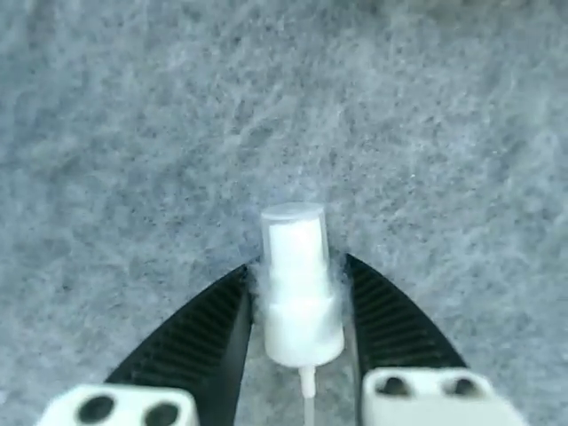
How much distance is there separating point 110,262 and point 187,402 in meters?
0.074

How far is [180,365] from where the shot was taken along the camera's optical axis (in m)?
0.088

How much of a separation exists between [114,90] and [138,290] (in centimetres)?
6.5

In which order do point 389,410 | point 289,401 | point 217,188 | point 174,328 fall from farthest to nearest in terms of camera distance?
point 289,401 > point 217,188 > point 174,328 > point 389,410

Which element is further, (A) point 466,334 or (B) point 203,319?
(A) point 466,334

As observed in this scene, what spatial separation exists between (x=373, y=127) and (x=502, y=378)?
0.102 m

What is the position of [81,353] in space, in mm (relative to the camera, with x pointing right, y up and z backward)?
(-74, -52, -147)

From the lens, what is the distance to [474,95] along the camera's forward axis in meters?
0.113

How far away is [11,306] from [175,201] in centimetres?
7.3

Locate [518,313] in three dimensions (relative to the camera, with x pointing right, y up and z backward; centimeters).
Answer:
(7.9, -3.4, -13.5)

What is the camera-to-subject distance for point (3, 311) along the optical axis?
0.466 ft

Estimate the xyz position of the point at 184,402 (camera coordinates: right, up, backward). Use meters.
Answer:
(-0.019, -0.035, -0.075)

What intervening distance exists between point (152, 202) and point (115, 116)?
0.028m

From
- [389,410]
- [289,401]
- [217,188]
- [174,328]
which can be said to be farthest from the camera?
[289,401]

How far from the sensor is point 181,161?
12.2cm

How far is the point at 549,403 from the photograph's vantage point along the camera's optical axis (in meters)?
0.146

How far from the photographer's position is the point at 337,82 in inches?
4.48

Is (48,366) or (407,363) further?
(48,366)

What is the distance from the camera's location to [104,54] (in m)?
0.113

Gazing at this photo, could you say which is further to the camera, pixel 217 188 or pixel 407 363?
pixel 217 188

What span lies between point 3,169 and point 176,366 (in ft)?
0.286

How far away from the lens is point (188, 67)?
0.114 metres

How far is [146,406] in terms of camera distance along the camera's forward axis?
0.242ft
